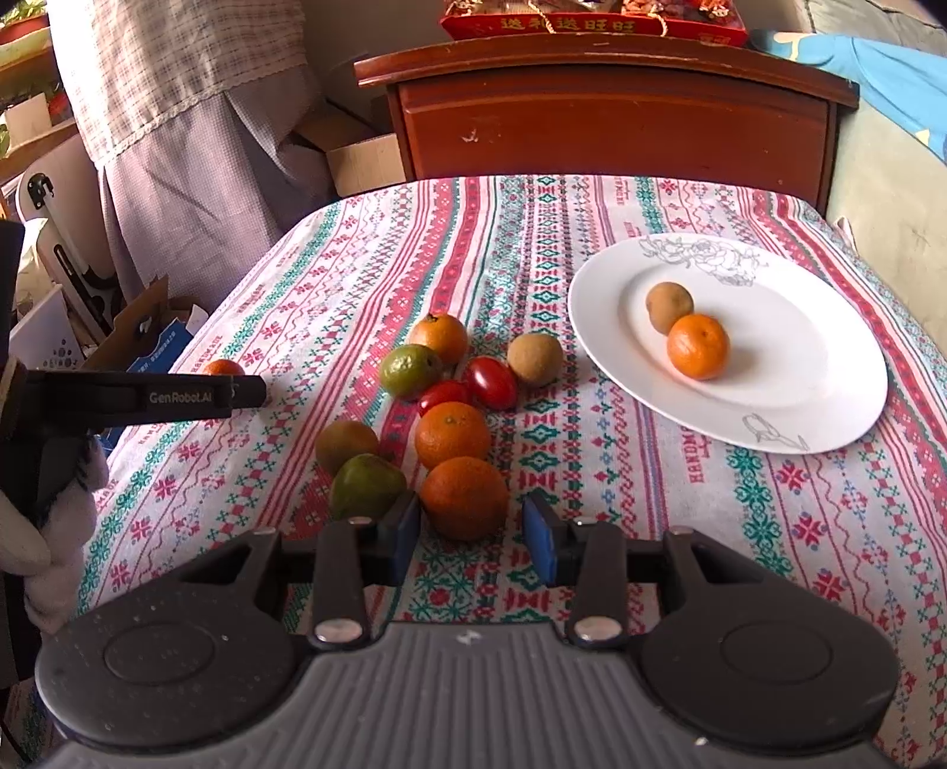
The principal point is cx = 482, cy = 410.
**Can you work out the 3D position of the kiwi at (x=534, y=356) relative to the camera? Please use x right, y down, z forward and give the numbers in m.**
(0.032, -0.021, 0.216)

